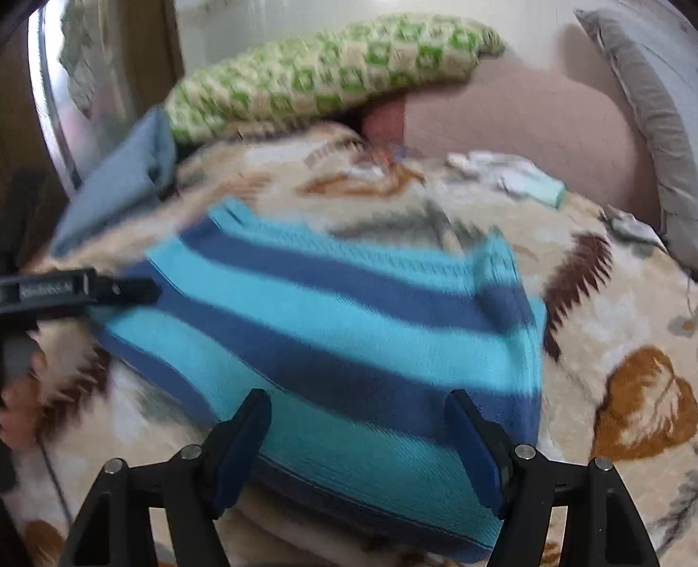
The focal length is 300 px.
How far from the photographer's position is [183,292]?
0.20 metres

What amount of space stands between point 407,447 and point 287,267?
0.14m

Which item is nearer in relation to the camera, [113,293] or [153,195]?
[113,293]

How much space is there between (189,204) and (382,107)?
1.130ft

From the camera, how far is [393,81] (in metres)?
0.37

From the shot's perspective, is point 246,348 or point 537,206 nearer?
point 246,348

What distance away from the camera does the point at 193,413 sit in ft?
0.45

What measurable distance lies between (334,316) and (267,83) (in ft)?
1.43

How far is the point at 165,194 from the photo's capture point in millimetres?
394

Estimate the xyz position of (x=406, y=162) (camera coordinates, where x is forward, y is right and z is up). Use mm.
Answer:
(406, 84, 181)

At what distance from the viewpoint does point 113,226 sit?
35.4 centimetres

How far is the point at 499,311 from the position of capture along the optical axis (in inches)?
5.94

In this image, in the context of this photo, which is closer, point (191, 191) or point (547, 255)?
point (547, 255)

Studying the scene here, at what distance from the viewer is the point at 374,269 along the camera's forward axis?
0.663 feet

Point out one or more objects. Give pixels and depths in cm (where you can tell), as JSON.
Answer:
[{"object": "blanket", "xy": [638, 358]}, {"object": "folded cloth", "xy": [120, 186], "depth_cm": 35.0}, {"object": "folded sweater", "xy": [346, 354], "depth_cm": 15.3}, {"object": "patterned pillow", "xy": [331, 76], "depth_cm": 37.0}]

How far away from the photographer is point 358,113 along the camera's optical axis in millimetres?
485

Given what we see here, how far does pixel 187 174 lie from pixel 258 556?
0.55 m

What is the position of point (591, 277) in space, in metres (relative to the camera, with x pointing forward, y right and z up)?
(0.219, 0.240, 0.014)
